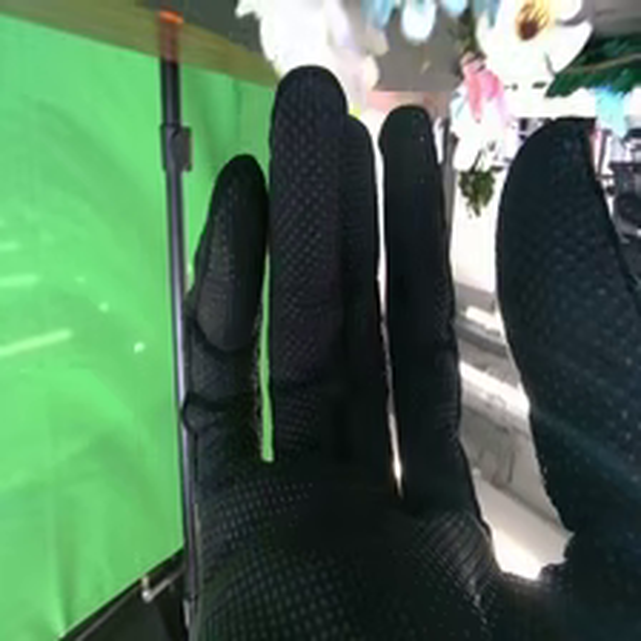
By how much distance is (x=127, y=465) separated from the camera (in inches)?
41.89

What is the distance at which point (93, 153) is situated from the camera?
3.049ft

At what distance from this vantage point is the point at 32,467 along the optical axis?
3.010ft

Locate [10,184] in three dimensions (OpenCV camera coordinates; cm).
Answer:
(-79.7, -19.2, 81.6)

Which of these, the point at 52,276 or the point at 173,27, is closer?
the point at 173,27

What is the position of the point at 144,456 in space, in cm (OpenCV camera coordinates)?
(-61.2, 26.5, 109.7)

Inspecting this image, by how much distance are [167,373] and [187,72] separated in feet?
1.907

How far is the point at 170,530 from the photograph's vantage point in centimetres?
117.6

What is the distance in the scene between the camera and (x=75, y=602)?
1017 mm

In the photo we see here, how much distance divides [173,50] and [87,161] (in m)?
0.814

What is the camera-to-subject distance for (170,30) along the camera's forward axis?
0.859 ft

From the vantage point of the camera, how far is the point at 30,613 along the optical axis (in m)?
0.957

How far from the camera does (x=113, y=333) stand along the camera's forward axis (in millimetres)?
1008

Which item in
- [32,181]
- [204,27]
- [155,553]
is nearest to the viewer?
[204,27]

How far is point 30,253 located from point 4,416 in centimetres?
25.6

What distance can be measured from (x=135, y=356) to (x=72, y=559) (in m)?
0.394

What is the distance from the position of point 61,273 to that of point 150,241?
0.239m

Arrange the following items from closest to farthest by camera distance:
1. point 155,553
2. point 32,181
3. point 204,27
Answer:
point 204,27, point 32,181, point 155,553

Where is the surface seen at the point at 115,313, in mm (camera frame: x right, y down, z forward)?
(-654, -9, 1010)

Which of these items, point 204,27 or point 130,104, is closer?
point 204,27

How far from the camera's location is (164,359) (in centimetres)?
111.8

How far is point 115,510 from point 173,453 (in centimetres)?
19.4
